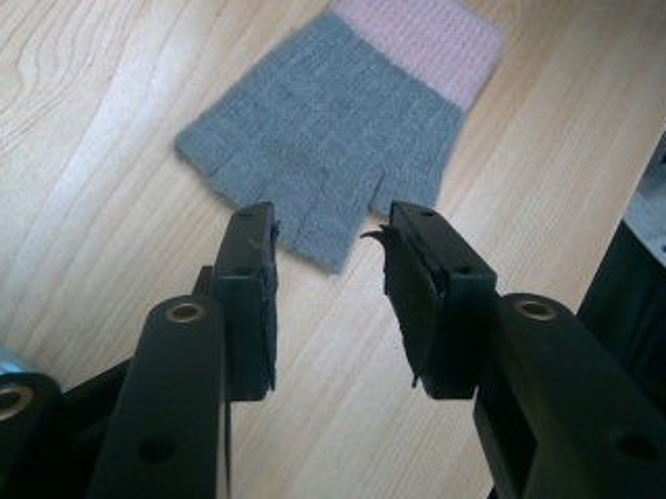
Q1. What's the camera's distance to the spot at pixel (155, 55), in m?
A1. Approximately 0.202 m.

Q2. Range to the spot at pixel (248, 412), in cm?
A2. Approximately 18.8 cm.

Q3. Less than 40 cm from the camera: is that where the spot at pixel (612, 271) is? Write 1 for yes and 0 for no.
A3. 1

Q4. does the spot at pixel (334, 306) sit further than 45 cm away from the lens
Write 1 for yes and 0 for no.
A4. 0

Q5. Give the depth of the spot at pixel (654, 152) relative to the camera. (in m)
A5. Its depth is about 0.285 m.

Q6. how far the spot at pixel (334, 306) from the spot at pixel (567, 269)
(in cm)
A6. Somewhere around 12.8 cm.

